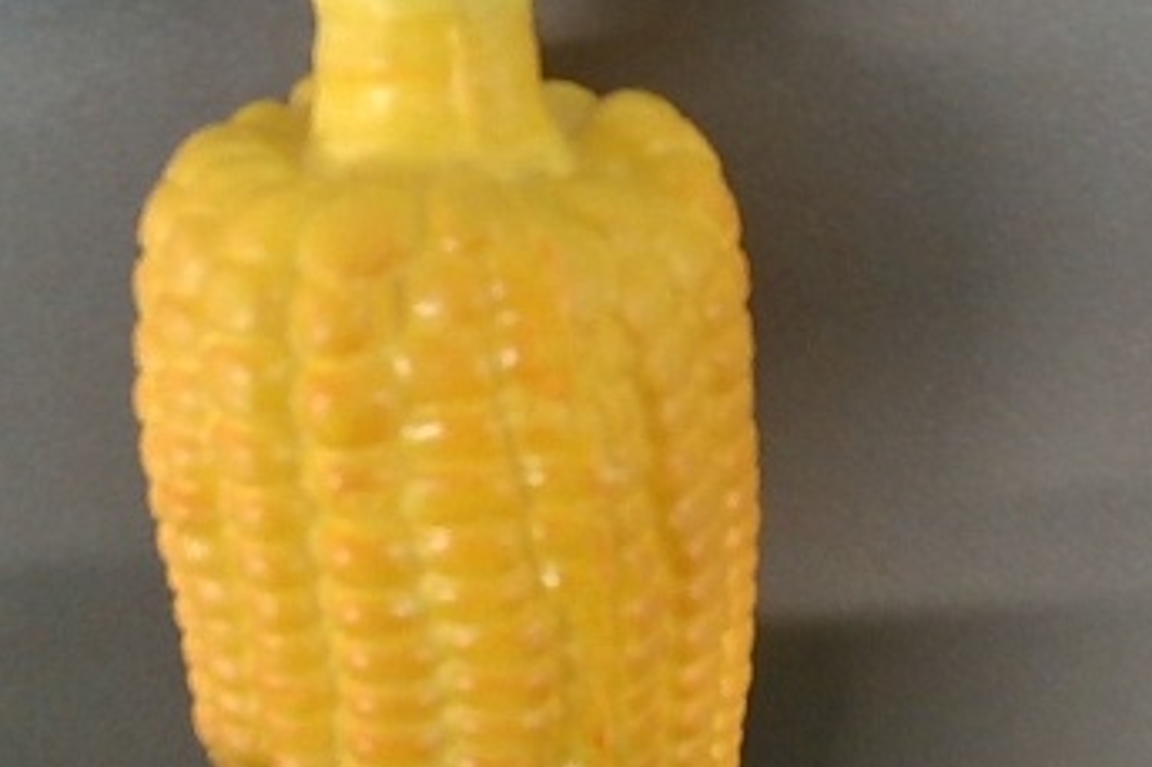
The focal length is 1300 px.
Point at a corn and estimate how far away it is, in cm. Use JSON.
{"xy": [447, 430], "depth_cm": 9.0}
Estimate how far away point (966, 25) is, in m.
0.120
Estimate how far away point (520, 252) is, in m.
0.092
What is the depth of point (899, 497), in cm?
14.1
